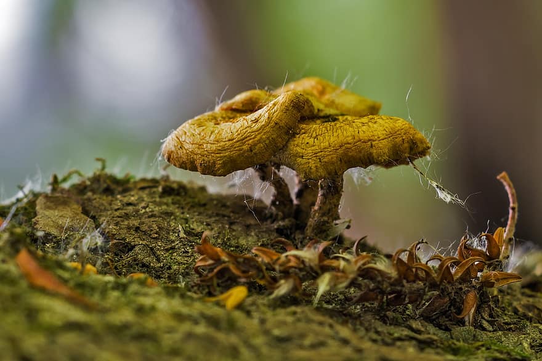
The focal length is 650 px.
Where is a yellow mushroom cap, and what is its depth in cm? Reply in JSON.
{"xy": [351, 145], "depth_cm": 11.1}
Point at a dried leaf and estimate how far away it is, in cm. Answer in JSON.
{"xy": [47, 279], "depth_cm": 8.6}
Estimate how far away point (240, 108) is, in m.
0.129
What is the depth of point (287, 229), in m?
0.137
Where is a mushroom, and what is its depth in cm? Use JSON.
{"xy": [297, 140], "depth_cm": 11.5}
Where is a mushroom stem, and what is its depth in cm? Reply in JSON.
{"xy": [324, 209], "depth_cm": 13.1}
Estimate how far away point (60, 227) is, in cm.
12.4
